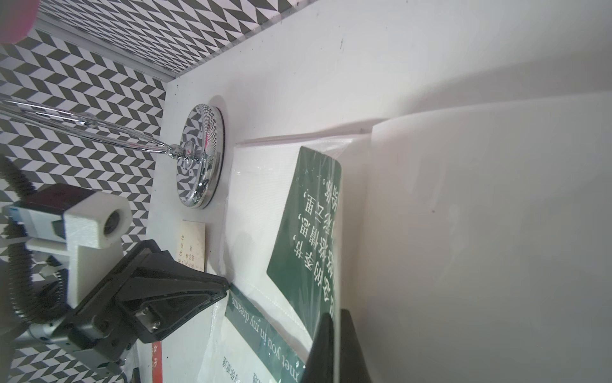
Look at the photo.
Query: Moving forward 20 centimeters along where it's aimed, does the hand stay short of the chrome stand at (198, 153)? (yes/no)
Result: Yes
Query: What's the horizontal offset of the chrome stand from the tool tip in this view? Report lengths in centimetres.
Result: Left by 17 centimeters
